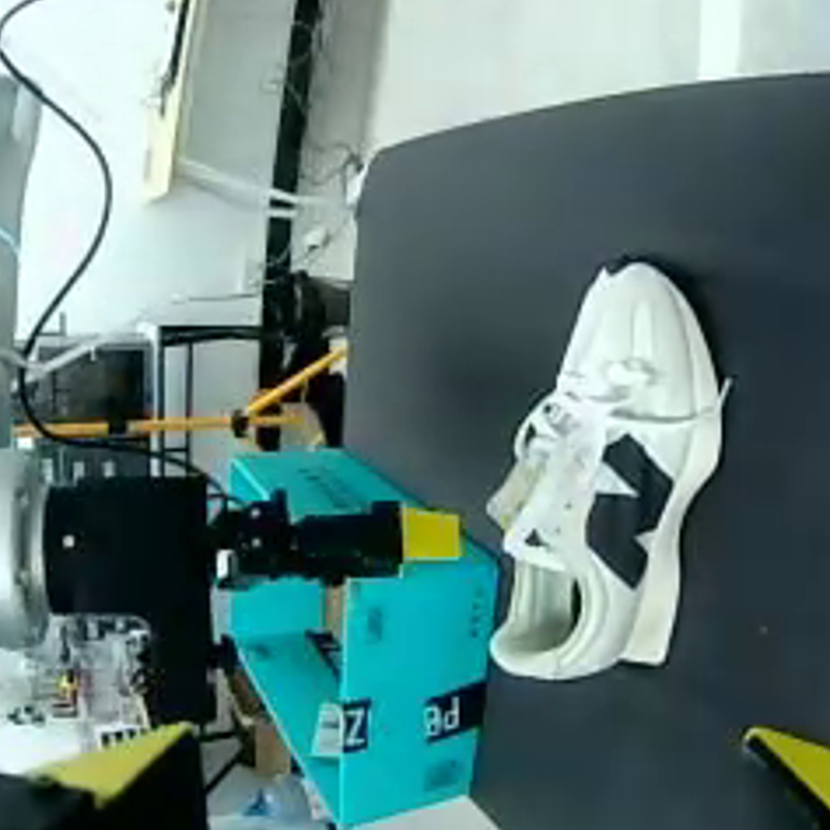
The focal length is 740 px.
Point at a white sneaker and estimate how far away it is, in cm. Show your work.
Position in the image: (628, 432)
Opposite edges: (553, 677), (660, 271)
Size in the image = √((660 - 553)² + (677 - 271)²) = 420 px
Real size ≈ 27.7 cm
Depth = focal length · real size / size in the image = 740 · 27.7 / 420 = 48.8 cm
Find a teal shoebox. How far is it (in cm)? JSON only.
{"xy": [369, 667], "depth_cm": 64.4}
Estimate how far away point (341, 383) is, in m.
2.862
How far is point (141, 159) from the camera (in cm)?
279.3
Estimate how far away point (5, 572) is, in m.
0.265
